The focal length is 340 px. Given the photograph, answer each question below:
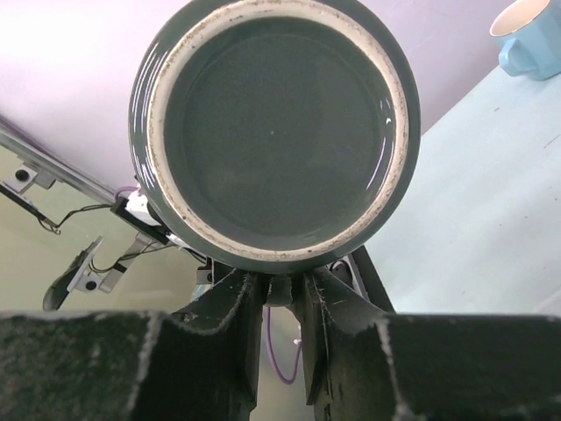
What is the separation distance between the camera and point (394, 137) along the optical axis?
0.10 metres

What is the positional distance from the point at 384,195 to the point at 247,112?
47 mm

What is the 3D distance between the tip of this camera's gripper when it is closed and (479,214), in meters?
0.44

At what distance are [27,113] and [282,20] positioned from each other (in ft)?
2.60

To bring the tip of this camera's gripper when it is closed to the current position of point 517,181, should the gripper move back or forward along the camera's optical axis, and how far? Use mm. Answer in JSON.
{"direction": "forward", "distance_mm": 321}

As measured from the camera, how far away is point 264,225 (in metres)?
0.11

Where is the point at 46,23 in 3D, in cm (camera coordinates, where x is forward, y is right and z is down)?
(59.7, -42.0, -33.4)

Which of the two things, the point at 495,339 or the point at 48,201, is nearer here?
the point at 495,339

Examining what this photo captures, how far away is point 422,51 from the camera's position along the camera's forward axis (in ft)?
2.17

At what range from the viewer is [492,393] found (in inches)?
1.17

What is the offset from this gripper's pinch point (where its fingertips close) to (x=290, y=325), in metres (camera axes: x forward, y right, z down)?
(0.542, 0.014, 0.211)

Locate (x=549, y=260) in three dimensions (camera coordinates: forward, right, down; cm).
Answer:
(38.2, 29.8, 5.3)

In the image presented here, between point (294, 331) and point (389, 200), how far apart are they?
0.61 meters

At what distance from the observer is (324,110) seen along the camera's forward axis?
101 mm

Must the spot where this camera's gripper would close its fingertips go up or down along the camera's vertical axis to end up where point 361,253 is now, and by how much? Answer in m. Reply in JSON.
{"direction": "down", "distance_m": 0.061}

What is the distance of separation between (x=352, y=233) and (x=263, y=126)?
1.64 inches

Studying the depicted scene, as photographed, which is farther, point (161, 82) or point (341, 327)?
point (161, 82)

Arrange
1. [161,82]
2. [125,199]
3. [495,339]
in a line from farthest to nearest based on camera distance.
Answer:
[125,199] → [161,82] → [495,339]

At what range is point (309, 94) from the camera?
0.326ft

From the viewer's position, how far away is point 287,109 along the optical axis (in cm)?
10.0

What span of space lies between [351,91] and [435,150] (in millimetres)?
619

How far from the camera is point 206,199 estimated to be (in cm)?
10.5

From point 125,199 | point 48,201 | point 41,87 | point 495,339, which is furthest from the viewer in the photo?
point 48,201

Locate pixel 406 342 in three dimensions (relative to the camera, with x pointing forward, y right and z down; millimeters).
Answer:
(36, 13, 14)

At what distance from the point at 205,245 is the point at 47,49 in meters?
0.73

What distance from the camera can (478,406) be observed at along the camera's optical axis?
2.9cm

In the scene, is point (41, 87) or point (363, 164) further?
point (41, 87)
